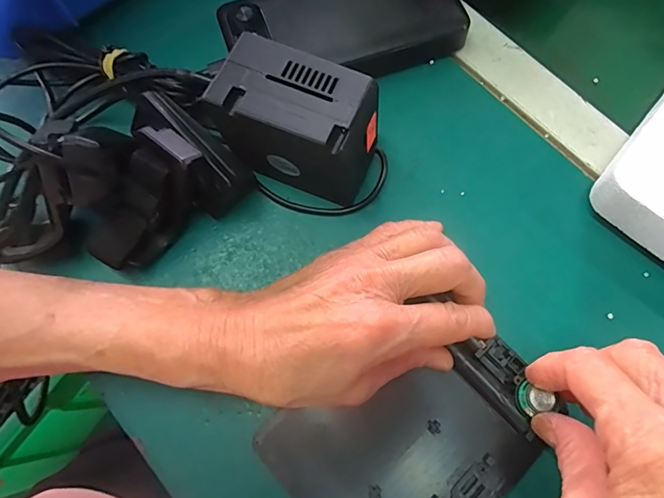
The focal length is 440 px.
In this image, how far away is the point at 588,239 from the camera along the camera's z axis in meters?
0.250

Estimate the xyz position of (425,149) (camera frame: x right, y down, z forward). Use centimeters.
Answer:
(6.1, -6.4, 27.8)

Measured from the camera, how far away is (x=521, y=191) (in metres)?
0.265

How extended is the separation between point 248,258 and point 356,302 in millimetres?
95

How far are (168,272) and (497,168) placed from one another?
21.1 cm

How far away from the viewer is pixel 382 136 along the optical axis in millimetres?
274

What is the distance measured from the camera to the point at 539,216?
25.7 centimetres

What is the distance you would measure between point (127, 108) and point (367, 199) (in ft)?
0.541

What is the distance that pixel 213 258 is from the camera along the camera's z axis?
0.874ft

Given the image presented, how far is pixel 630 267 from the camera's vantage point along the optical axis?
0.798 feet

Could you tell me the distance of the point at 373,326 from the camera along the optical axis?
0.184m

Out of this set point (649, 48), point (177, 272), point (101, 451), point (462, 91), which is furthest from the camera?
point (101, 451)

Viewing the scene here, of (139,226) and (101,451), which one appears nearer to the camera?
(139,226)

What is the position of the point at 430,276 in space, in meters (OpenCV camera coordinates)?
(0.047, 0.013, 0.203)

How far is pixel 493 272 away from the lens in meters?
0.249

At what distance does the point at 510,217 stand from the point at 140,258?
21.5 cm

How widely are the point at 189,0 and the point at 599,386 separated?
345 millimetres

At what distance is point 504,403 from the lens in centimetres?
21.6

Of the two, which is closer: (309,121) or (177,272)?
(309,121)

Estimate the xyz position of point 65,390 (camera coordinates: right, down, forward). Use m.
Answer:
(-0.380, 0.204, 0.692)

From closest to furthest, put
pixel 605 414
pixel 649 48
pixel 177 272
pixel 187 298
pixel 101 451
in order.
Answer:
pixel 605 414 → pixel 187 298 → pixel 177 272 → pixel 649 48 → pixel 101 451

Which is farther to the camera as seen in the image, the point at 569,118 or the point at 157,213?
the point at 569,118

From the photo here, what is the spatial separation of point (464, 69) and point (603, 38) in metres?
0.152
